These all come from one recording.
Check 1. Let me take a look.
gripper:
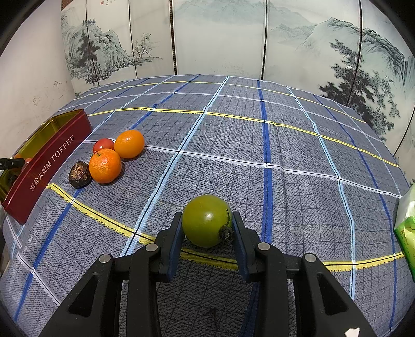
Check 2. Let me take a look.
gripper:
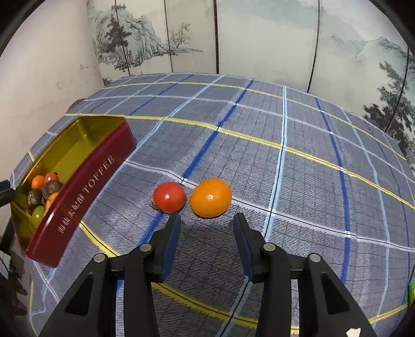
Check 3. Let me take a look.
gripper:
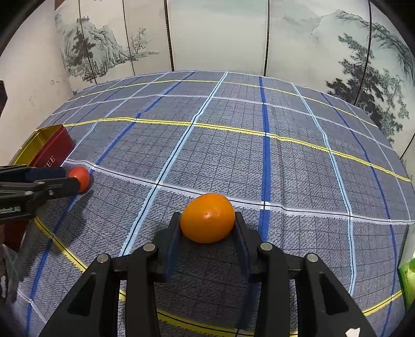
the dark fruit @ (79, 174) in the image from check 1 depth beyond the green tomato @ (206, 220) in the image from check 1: 5.1 cm
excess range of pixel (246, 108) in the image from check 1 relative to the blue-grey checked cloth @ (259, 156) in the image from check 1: 9.5 cm
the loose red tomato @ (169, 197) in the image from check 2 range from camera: 14.0 cm
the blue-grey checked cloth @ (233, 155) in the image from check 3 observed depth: 17.4 cm
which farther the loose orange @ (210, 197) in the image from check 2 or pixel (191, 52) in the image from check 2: Pixel (191, 52) in the image from check 2
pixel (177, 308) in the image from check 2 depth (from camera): 9.6 cm
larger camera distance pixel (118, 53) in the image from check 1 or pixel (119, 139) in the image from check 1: Pixel (118, 53) in the image from check 1
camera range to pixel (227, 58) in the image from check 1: 66.5 cm
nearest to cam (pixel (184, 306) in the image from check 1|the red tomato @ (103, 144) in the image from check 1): Pixel (184, 306) in the image from check 1
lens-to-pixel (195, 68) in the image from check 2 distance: 83.2 cm
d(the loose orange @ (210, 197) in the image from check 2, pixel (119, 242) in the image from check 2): 10.2 cm
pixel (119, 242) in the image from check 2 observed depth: 13.1 cm
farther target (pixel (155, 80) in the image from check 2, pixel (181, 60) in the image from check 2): Pixel (181, 60) in the image from check 2
